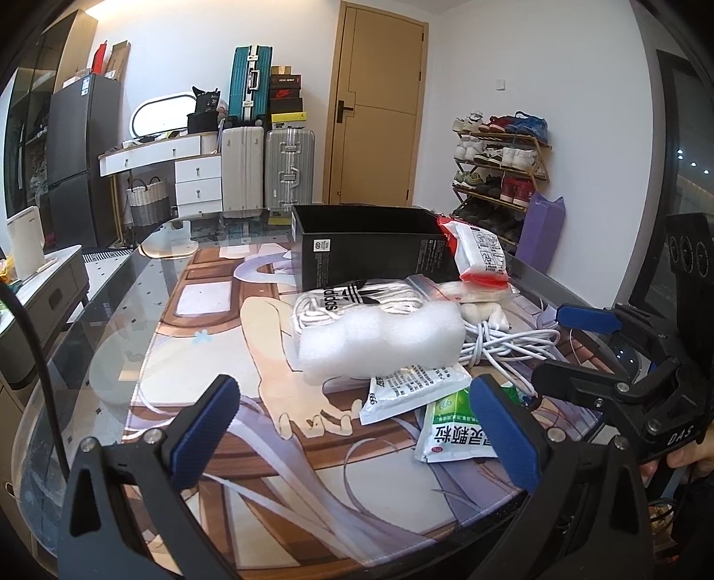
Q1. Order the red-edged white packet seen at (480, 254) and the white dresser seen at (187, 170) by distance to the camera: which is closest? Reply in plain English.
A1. Pretty sure it's the red-edged white packet.

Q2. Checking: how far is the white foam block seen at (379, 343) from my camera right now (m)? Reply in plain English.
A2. Roughly 0.139 m.

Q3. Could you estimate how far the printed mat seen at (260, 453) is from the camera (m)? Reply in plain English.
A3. That's 0.121 m.

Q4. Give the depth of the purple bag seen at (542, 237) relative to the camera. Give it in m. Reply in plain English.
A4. Depth: 1.204 m.

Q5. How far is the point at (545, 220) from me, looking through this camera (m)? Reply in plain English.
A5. Approximately 1.142 m.

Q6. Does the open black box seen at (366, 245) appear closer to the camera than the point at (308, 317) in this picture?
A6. No

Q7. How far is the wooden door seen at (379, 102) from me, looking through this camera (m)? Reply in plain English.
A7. 2.055 m from the camera.

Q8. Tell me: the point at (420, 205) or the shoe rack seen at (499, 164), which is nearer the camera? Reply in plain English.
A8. The closer one is the shoe rack seen at (499, 164).

